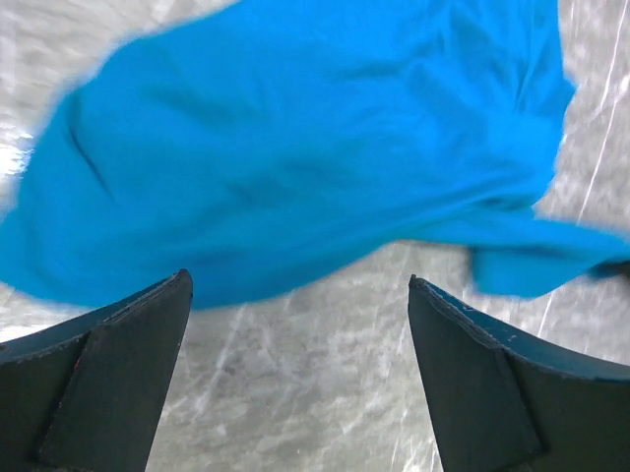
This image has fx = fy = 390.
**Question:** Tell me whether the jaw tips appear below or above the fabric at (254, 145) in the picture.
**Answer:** below

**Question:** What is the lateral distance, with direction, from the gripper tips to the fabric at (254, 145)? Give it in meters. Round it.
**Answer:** 0.03 meters left

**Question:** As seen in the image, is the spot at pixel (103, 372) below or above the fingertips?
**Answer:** below

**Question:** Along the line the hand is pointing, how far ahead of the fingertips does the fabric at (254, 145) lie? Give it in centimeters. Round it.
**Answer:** 12 centimeters

